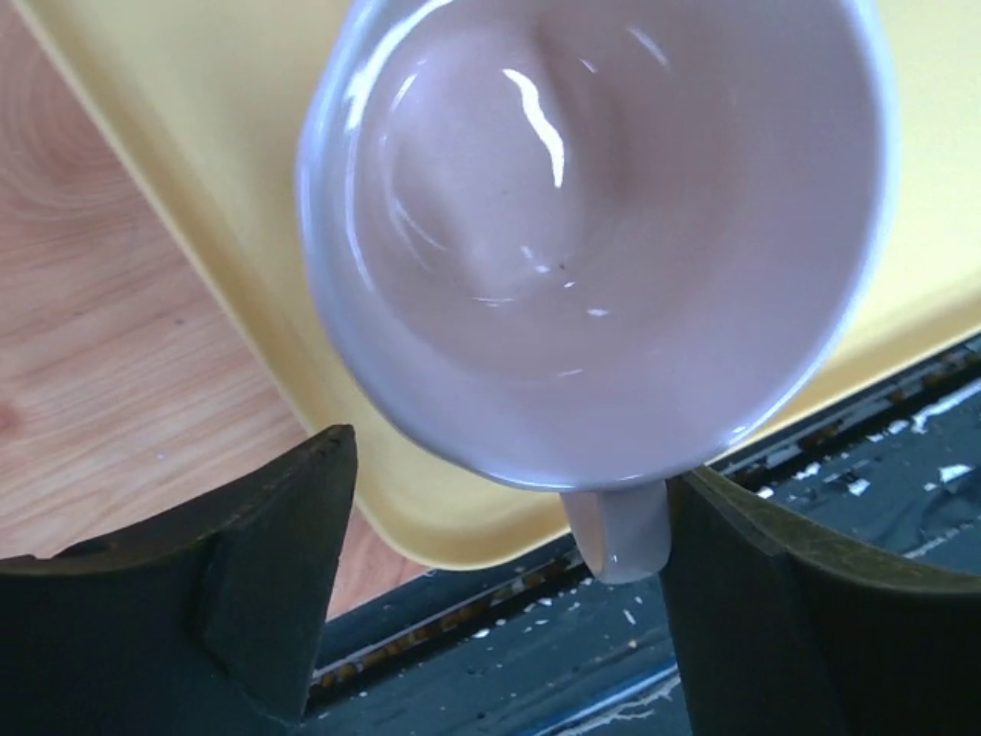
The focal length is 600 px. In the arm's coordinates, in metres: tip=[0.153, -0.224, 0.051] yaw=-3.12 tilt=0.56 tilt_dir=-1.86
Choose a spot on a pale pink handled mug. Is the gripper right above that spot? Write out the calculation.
Pale pink handled mug: pixel (593, 223)
Spot straight below the gripper: (474, 388)
Error right in the image ~ 0.032 m
Error up in the image ~ 0.052 m
Image right, in the arm's axes = (cos(yaw), sin(yaw)) = (cos(-3.12), sin(-3.12)) = (-1.000, -0.022)
Image up, in the arm's axes = (-sin(yaw), cos(yaw)) = (0.022, -1.000)
Move = error right * image right + error up * image up = 0.032 * (-1.000, -0.022) + 0.052 * (0.022, -1.000) = (-0.031, -0.053) m
Goal = tip + move = (0.153, -0.224) + (-0.031, -0.053) = (0.122, -0.277) m
Distance to move = sqrt((-0.031)**2 + (-0.053)**2) = 0.061 m
Lined up (within 0.02 m)? 0.061 >= 0.02, so no
